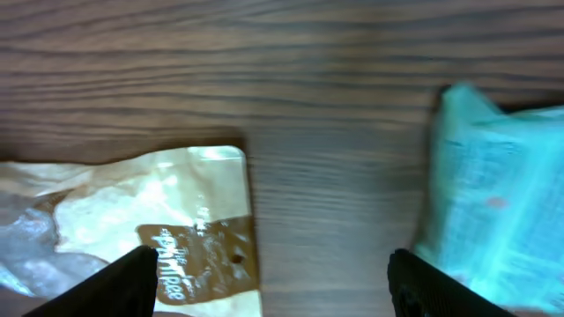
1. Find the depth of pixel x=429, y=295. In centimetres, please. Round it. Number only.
7
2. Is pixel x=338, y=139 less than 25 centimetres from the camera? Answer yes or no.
yes
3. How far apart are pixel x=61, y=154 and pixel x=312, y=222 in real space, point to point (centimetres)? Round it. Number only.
16
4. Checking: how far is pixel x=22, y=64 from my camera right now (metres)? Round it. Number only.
0.16
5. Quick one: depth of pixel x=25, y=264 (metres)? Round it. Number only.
0.21
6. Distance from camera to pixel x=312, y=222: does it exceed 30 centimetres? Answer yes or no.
no
